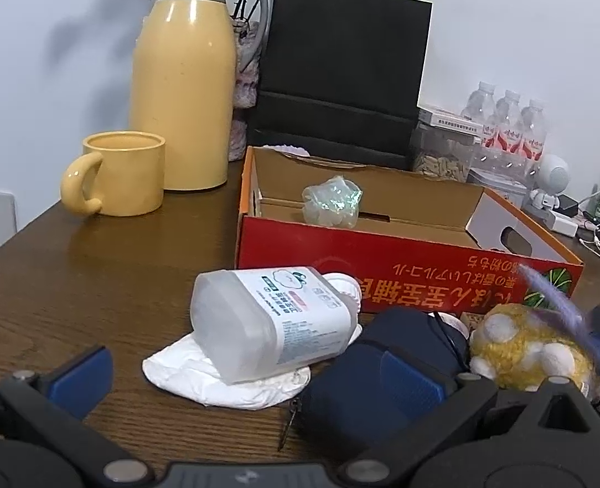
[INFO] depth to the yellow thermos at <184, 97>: 46.0 cm.
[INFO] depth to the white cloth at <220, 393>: 21.1 cm.
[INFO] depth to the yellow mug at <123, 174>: 39.6 cm.
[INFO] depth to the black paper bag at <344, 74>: 61.1 cm.
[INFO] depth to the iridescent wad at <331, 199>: 43.0 cm.
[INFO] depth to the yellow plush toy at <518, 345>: 23.2 cm.
